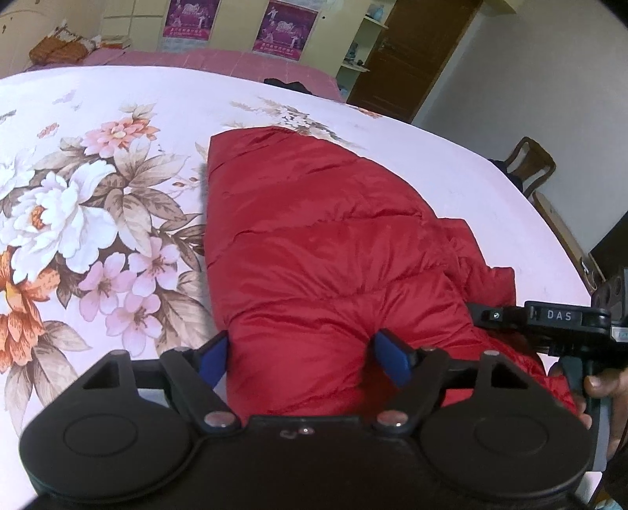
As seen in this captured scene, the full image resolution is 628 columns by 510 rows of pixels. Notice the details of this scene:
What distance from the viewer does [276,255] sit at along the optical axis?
0.142 metres

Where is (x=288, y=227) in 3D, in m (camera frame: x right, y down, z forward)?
(-0.011, -0.021, 0.155)

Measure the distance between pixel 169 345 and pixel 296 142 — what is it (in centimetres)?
16.0

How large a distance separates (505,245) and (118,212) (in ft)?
1.682

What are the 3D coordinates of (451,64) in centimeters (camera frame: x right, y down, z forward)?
(146.8, -209.1, 222.7)

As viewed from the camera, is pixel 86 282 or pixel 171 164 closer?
pixel 86 282

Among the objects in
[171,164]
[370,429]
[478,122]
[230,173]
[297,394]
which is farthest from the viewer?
[478,122]

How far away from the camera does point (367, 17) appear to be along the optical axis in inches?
65.92

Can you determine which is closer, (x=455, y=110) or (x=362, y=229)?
(x=362, y=229)

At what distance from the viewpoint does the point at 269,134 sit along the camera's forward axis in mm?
210

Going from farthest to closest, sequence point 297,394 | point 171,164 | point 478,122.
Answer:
point 478,122 → point 171,164 → point 297,394

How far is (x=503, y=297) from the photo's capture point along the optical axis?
199 millimetres

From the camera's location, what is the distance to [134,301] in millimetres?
161

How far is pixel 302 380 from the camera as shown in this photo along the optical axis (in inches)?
4.64

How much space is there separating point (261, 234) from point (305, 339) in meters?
0.060

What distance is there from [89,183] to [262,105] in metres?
0.286

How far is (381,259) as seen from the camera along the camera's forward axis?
0.493 ft

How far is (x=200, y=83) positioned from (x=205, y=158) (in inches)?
8.70

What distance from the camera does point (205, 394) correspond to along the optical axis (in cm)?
6.8

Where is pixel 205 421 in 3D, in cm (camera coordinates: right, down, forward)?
(-2.3, 3.5, 5.6)

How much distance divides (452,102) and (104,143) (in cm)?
306.6

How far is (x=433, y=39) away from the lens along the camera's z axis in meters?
2.011

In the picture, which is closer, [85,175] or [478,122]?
[85,175]
